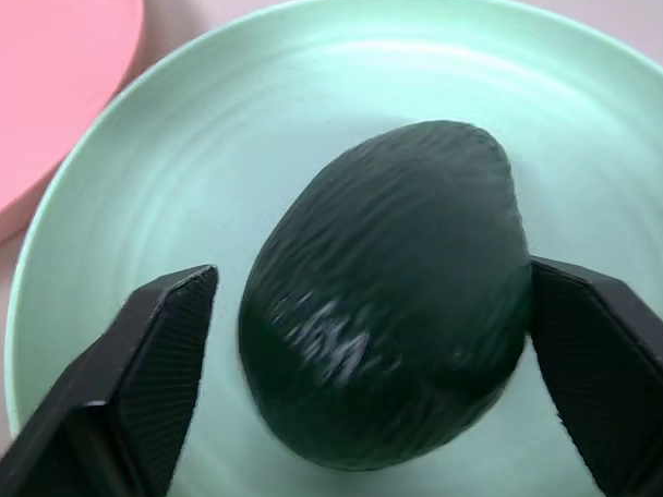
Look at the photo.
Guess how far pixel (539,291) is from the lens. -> Somewhere near 9.1 cm.
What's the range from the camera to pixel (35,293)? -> About 10.4 cm from the camera.
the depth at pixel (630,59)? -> 14.1 cm.
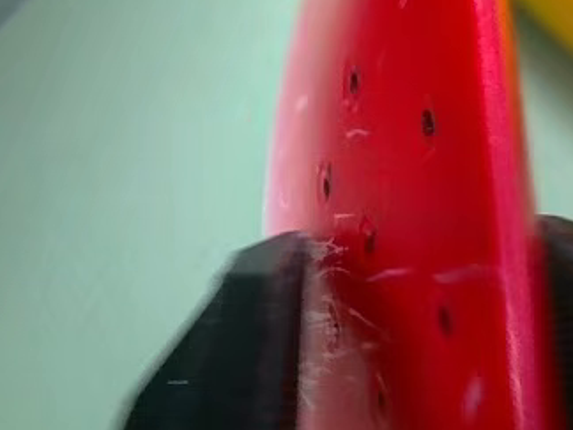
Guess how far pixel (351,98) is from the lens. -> Somewhere near 9.9 cm.
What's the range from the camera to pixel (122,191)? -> About 12.9 cm from the camera.
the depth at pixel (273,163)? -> 13.2 cm.
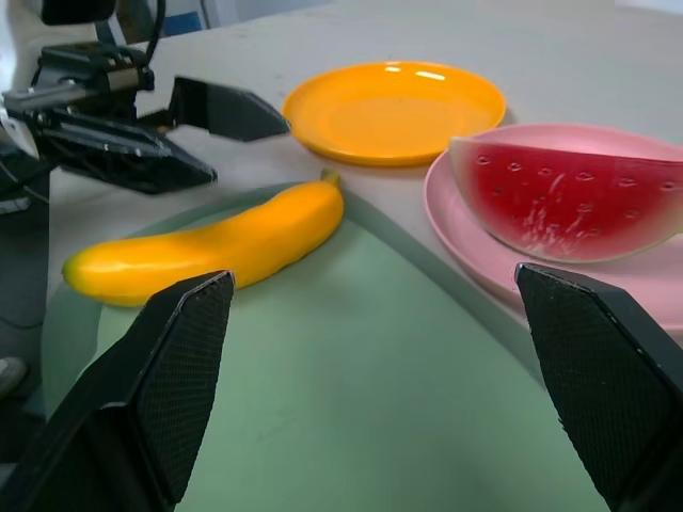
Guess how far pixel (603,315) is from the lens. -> Somewhere near 7.1 cm.
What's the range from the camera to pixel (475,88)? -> About 39.4 cm from the camera.
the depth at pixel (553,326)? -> 8.6 cm.
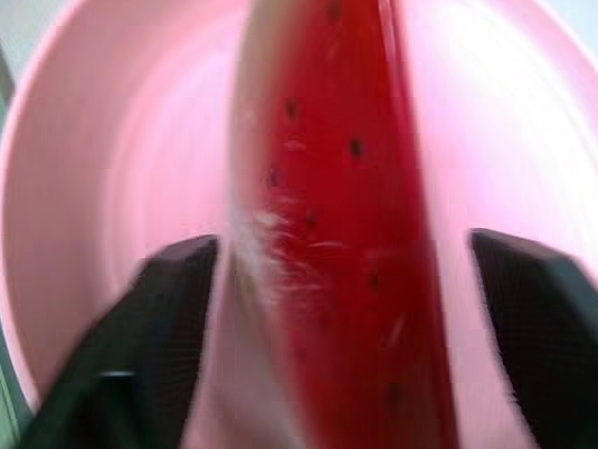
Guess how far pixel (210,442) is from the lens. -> Somewhere near 9.5 cm.
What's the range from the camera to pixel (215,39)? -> About 13.3 cm from the camera.
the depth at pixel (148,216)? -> 11.5 cm.
